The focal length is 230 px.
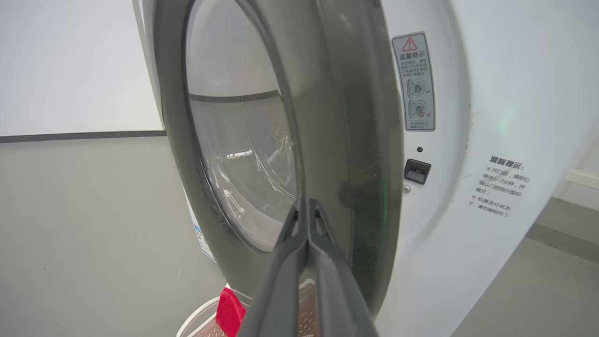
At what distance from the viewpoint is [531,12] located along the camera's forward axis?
5.41 inches

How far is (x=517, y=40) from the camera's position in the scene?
0.486ft

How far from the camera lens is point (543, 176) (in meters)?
0.166

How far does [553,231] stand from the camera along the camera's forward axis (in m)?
0.787

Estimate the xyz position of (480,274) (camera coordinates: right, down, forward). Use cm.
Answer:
(18.4, 8.7, 22.5)

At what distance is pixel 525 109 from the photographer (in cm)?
15.9

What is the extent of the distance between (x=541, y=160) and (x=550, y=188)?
23mm

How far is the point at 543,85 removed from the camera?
148mm

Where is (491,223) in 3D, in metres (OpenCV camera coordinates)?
(0.175, 0.032, 0.202)

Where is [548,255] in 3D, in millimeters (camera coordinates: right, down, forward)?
(844, 225, 725)

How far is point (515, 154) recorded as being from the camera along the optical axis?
0.170 metres

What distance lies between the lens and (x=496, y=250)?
0.678 ft

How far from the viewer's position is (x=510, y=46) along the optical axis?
0.497 feet
